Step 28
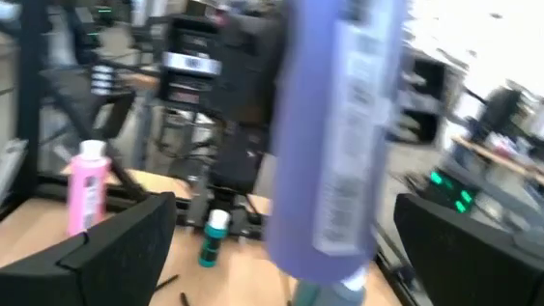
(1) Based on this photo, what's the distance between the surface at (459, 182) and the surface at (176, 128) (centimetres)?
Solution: approximately 293.1cm
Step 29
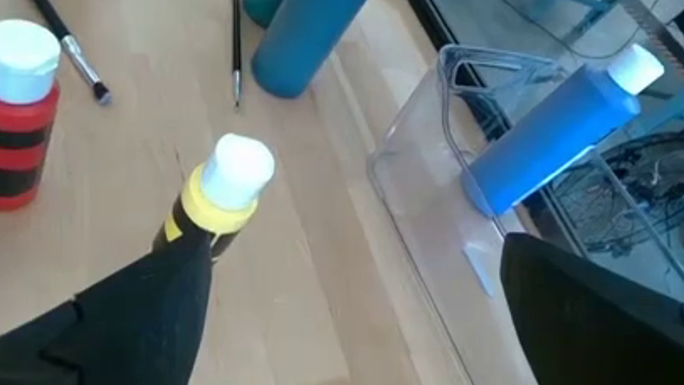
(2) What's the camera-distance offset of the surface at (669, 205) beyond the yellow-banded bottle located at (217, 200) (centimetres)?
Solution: approximately 149.0cm
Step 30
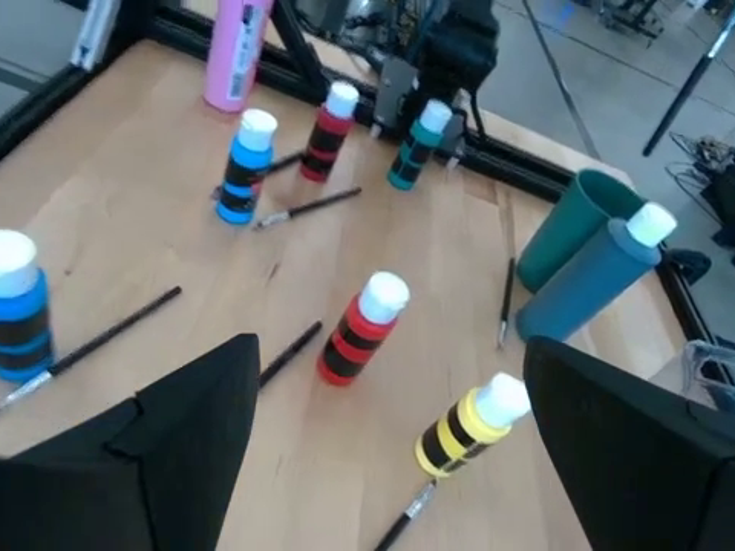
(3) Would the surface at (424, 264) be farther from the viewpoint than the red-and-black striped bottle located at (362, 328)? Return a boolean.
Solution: true
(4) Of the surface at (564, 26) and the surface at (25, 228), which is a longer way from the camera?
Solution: the surface at (564, 26)
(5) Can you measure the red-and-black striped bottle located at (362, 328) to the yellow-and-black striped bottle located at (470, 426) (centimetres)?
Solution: approximately 9.0cm
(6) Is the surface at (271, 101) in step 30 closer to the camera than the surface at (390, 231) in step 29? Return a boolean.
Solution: false
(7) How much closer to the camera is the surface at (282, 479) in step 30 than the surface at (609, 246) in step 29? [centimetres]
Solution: 136.3cm
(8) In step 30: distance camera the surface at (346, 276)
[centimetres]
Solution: approximately 44.7cm
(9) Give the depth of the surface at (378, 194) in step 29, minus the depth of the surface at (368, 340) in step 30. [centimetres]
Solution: 8.1cm
